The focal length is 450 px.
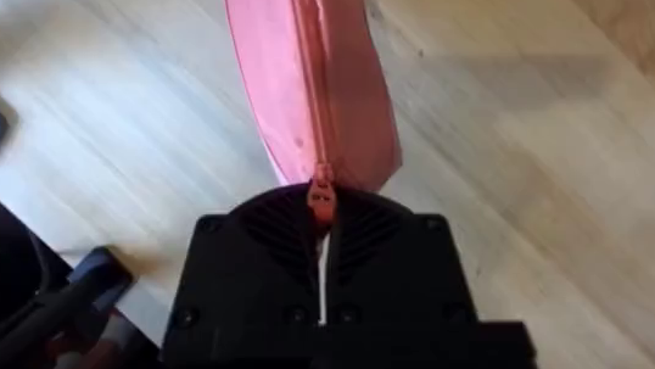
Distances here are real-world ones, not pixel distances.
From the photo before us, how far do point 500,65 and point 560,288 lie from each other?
0.19m

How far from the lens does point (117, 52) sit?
1.194 feet

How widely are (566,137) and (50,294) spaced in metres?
0.41

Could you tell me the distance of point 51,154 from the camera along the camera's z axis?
0.40 m

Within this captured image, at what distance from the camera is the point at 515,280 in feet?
1.22

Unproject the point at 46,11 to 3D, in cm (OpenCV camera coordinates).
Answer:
(-23.5, -14.5, 36.2)

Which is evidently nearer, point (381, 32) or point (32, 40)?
point (381, 32)

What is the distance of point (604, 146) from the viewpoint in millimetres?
337

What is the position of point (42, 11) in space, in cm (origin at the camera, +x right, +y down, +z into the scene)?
(-24.0, -14.5, 36.2)

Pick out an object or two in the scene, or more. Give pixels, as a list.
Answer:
- bag [307, 73]

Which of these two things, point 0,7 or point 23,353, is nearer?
point 23,353

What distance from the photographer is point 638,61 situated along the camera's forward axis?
1.045ft

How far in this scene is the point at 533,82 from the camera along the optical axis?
0.33 m

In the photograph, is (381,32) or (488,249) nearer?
(381,32)

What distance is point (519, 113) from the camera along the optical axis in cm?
33.8

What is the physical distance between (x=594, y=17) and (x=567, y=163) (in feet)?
0.35

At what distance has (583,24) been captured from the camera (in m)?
0.32

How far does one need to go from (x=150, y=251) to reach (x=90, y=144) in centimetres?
11.0
